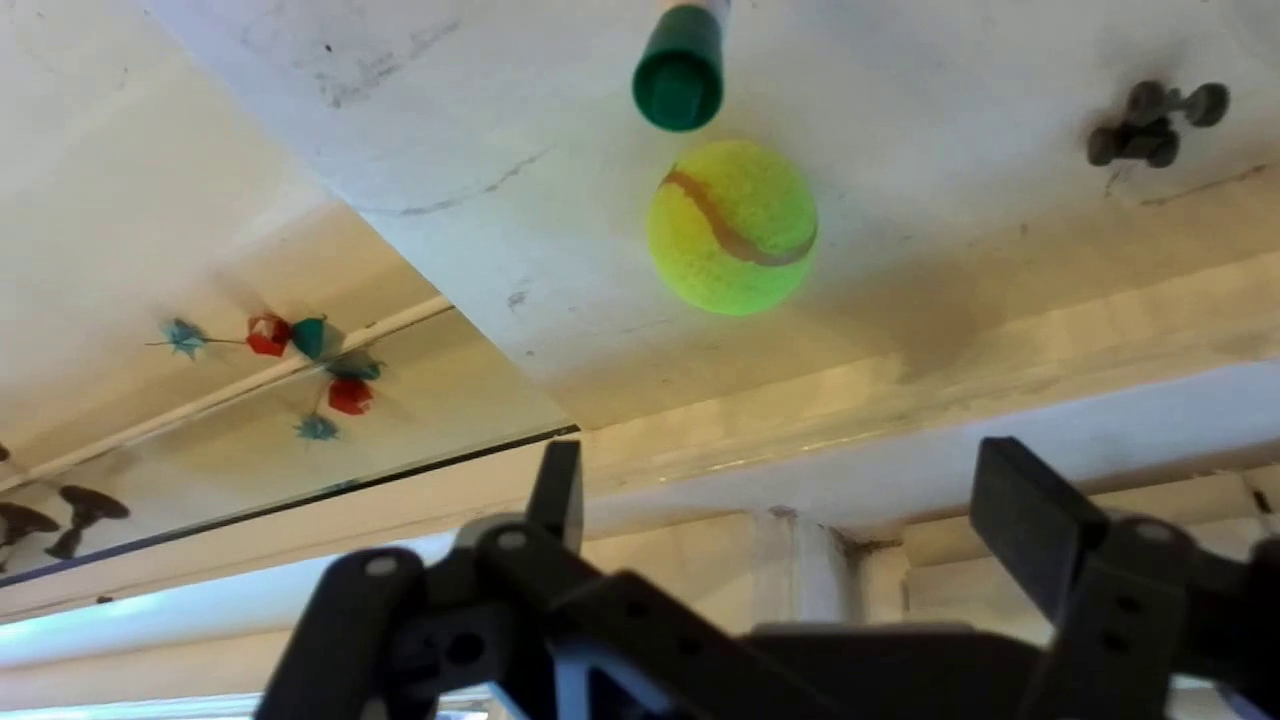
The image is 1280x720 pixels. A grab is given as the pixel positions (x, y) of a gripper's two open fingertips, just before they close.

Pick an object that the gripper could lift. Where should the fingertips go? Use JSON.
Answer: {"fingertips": [[1088, 85], [1251, 114]]}

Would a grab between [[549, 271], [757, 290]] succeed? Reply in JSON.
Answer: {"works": false, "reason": "slips"}

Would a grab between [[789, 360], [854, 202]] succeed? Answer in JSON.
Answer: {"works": false, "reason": "slips"}

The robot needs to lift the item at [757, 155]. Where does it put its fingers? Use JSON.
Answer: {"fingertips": [[621, 208], [844, 218]]}

